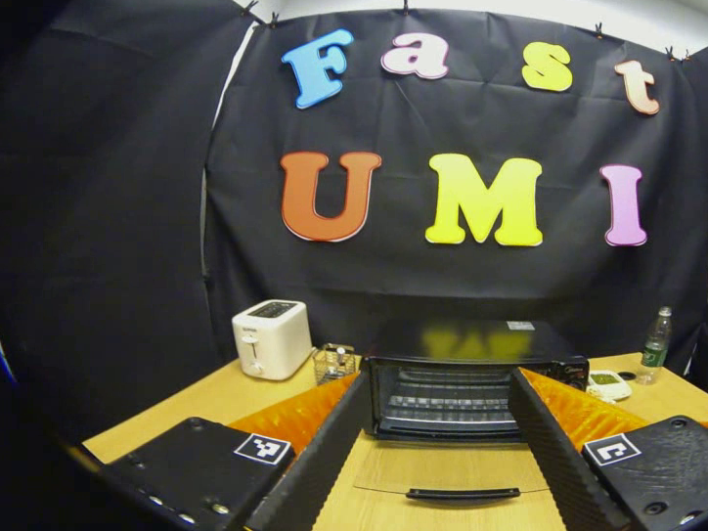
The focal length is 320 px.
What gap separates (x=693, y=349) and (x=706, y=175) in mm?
700

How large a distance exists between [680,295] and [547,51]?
3.392 feet

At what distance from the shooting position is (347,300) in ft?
2.794

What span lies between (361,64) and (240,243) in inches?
28.63

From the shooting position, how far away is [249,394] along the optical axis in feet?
1.796

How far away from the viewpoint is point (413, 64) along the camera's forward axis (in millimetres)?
763

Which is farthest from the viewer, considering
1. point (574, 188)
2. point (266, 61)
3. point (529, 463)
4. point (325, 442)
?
point (266, 61)

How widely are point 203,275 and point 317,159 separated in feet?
1.776

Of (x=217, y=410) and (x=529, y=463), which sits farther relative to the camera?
(x=217, y=410)

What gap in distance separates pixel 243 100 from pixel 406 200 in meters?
0.675

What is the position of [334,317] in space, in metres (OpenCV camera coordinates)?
(-0.058, 0.163, 0.866)

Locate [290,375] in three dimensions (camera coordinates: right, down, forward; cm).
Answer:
(-14.9, 26.5, 63.3)

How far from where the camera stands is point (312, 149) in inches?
33.84

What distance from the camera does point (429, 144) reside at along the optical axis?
2.522 feet

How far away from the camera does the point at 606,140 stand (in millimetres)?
614

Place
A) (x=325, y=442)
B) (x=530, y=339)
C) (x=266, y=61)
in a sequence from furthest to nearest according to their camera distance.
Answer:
(x=266, y=61) > (x=530, y=339) > (x=325, y=442)

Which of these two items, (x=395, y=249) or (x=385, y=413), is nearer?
(x=385, y=413)

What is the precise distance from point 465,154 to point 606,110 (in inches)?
20.17

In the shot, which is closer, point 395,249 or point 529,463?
point 529,463

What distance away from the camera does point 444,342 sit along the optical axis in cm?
43.6

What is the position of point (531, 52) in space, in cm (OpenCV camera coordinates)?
(51.0, -78.8, 65.7)

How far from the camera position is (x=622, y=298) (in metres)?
0.635

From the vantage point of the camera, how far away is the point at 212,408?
477 millimetres
